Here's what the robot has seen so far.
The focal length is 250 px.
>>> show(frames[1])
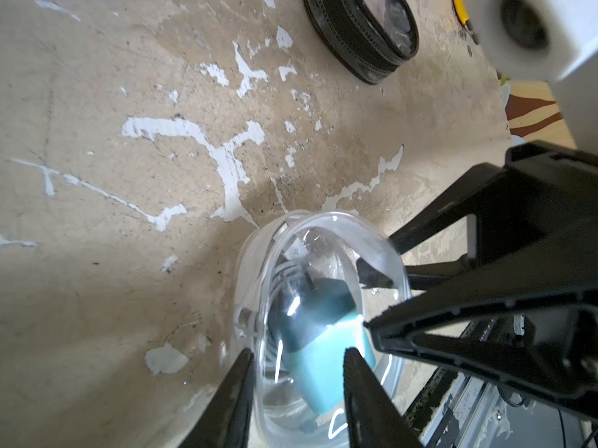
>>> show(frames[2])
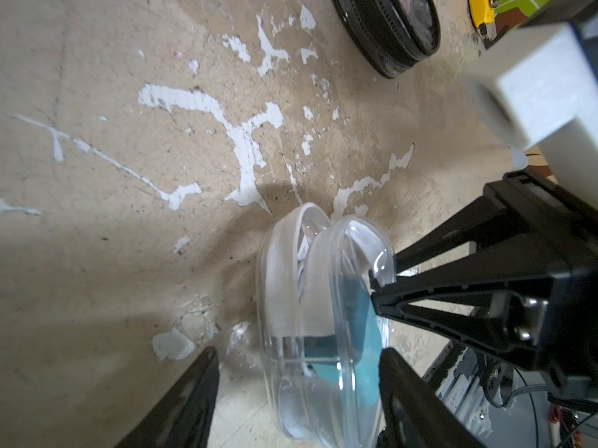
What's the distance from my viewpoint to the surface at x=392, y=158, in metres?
0.221
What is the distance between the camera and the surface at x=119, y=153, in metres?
0.097
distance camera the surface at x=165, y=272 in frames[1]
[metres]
0.114
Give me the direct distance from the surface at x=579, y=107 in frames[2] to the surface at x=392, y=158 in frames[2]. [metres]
0.149
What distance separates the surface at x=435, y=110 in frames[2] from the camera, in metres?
0.284
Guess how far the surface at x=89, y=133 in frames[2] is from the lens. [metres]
0.091
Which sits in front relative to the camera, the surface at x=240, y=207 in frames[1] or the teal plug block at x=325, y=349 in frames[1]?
teal plug block at x=325, y=349 in frames[1]
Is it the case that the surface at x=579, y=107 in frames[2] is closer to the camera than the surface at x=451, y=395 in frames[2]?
Yes
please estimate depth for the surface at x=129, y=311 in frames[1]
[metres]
0.105
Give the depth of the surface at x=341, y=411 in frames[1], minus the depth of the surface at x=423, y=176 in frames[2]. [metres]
-0.134
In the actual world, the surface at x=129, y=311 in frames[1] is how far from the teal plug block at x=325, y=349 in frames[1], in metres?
0.084
